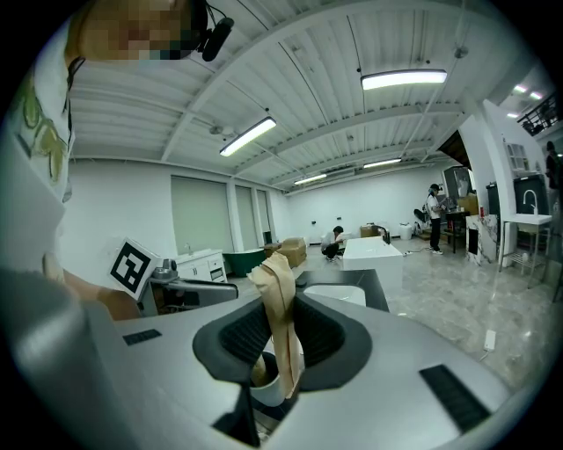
Seen from the camera, point x=206, y=244 lies at a depth of 3.17 m.
Along the camera's viewing axis, point x=271, y=119 is 1.66 m out.
Point x=236, y=213 appears at a camera distance of 3.97 m.
The z-distance from the camera to point x=355, y=205 is 4.88 m.
Taking depth into account, point x=206, y=244 and point x=338, y=242 are 3.50 m apart.
Point x=369, y=257 and point x=236, y=213 sit about 3.68 m from each other.
Going straight from point x=237, y=213 to point x=271, y=119 covers 2.92 m.
Looking at point x=369, y=257 and point x=338, y=242, what sits nearer the lens is point x=369, y=257.
